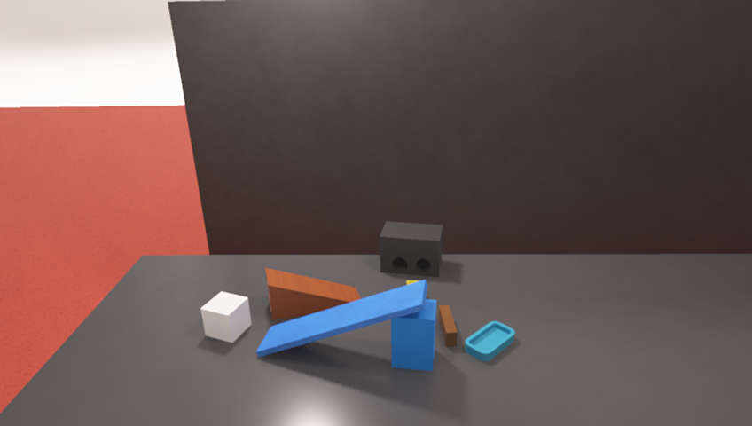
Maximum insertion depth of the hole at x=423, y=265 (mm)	18mm
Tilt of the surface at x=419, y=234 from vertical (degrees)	89°
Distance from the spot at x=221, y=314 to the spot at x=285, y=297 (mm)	99mm
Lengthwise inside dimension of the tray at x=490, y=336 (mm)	66mm
